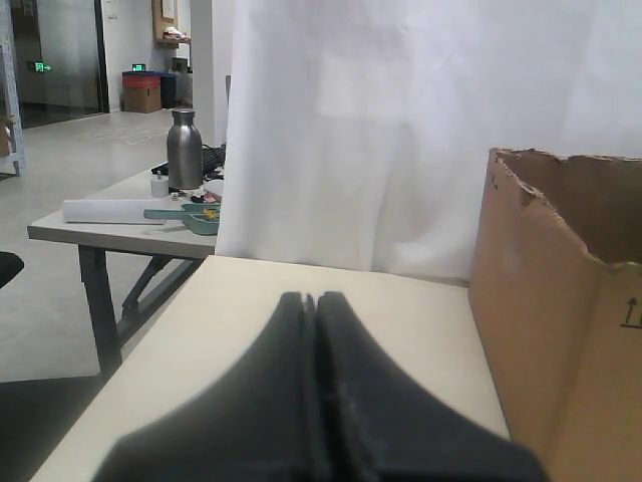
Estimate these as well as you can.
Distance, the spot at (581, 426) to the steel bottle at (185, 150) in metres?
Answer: I'd say 0.966 m.
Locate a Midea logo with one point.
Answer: I'd need a view that shows the Midea logo, and this one doesn't.
